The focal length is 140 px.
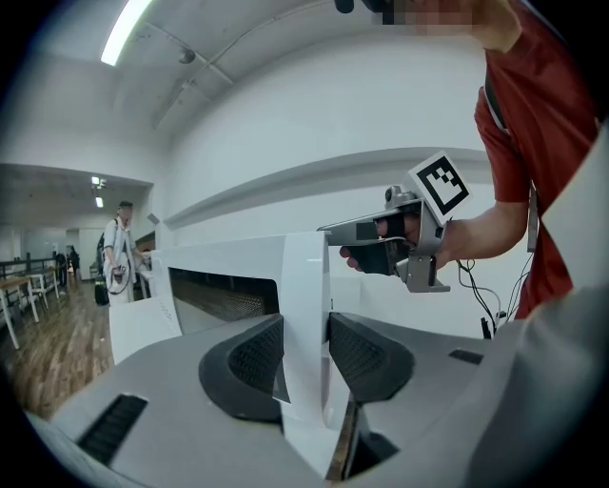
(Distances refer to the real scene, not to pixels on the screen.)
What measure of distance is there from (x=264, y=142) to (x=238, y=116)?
1.925ft

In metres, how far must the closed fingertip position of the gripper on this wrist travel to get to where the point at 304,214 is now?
0.925

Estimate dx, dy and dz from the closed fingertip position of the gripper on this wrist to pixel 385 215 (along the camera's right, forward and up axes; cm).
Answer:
(7.8, 3.2, 8.3)

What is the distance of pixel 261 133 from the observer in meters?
0.941

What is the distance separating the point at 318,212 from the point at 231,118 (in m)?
1.335

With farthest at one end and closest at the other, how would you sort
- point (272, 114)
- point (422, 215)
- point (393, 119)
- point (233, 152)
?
1. point (233, 152)
2. point (272, 114)
3. point (393, 119)
4. point (422, 215)

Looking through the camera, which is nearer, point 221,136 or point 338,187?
point 338,187

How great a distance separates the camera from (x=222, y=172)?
109.9cm

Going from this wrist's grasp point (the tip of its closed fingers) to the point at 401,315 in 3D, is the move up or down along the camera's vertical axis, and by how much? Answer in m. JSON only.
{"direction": "down", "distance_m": 0.416}

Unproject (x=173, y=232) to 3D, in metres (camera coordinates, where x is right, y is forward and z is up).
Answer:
(-2.092, 1.808, 0.173)

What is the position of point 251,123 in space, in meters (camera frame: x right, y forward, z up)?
(-0.463, 0.981, 1.024)

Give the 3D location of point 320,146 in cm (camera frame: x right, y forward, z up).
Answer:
(8.7, 77.6, 58.7)

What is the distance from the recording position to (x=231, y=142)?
41.92 inches

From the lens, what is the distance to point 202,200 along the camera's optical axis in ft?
3.971

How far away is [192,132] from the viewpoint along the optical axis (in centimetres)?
138.8

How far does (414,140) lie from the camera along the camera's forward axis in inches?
22.95

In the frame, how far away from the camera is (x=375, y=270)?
192mm

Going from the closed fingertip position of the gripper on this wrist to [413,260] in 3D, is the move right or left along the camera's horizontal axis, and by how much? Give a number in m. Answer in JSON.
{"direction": "right", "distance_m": 0.123}

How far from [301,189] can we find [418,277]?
969mm

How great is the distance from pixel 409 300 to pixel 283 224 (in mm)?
1010

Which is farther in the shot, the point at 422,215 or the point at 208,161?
the point at 208,161

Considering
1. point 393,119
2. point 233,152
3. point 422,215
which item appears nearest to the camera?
point 422,215

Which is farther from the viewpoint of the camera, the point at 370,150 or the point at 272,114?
the point at 272,114

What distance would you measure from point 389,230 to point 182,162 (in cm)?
245.2

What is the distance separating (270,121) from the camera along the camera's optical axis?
0.911 metres

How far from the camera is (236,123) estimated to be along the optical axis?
105.4cm

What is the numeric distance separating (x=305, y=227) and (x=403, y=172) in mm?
739
